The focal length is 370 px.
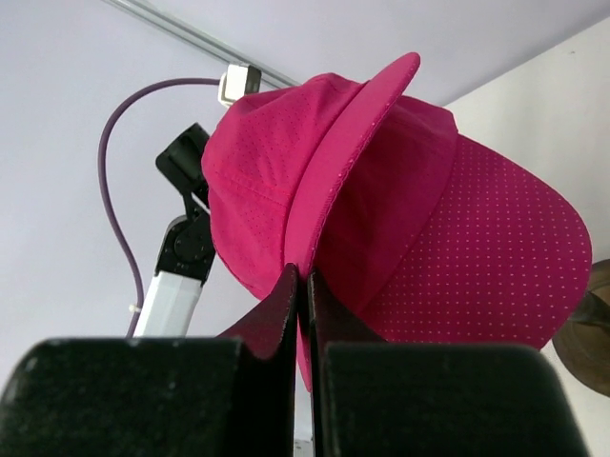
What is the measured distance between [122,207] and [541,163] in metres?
0.768

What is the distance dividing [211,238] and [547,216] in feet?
1.078

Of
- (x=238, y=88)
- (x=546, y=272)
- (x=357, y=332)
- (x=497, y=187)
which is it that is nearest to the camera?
(x=357, y=332)

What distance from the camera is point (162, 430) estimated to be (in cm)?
3.0

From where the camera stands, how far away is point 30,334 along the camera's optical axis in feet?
2.203

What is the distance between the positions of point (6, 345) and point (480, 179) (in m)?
0.815

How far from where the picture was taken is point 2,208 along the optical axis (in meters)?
0.666

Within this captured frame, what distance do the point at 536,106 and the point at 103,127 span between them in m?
0.807

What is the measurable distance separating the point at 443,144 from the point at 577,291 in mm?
97

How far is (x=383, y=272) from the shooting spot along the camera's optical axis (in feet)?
0.606

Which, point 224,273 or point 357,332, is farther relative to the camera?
point 224,273

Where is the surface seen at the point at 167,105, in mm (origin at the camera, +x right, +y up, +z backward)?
(-310, 274, -807)

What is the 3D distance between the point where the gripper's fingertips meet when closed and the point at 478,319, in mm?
85

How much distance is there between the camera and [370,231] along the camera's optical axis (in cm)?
19.1

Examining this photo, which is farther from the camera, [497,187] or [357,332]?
[497,187]

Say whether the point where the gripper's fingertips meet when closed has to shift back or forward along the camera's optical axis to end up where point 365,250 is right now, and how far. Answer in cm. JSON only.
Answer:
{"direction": "forward", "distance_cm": 3.8}

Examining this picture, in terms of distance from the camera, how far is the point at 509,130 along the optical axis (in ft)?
2.144

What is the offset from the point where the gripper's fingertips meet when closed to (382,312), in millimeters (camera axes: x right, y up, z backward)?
(36, -22, -29)

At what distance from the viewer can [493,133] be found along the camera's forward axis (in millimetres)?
687

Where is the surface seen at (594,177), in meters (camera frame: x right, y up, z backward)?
(0.381, 0.071, -0.493)

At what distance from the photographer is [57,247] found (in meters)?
0.699

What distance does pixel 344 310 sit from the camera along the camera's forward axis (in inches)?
3.95

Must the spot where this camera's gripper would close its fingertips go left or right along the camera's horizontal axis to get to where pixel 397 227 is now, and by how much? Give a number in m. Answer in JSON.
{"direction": "right", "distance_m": 0.047}

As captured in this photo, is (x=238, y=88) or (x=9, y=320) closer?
(x=238, y=88)

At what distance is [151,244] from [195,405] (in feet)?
2.649

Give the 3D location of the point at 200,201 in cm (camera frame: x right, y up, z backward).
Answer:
(-12.5, 3.4, -42.9)

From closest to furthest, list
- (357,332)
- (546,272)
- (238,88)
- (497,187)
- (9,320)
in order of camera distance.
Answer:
(357,332), (546,272), (497,187), (238,88), (9,320)
